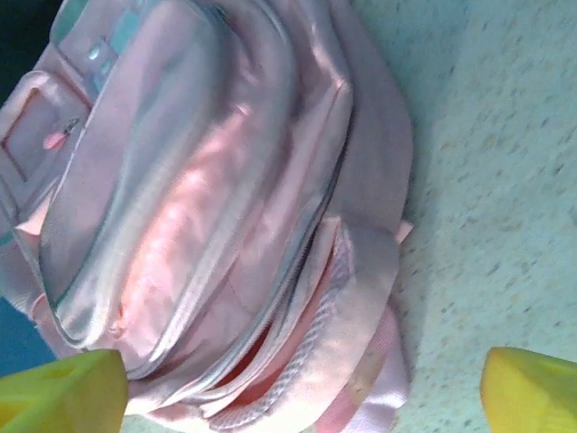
Q: Which is further off, the spot at (162, 21) or the little @ (273, 351)? Answer in JSON.
A: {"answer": "spot at (162, 21)"}
Q: What depth does the camera see the spot at (231, 231) at? [cm] Answer in JSON.
A: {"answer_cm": 22.8}
Q: From where this photo was taken, how far away is the spot at (382, 361)? [cm] Answer in JSON.
A: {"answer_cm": 22.2}
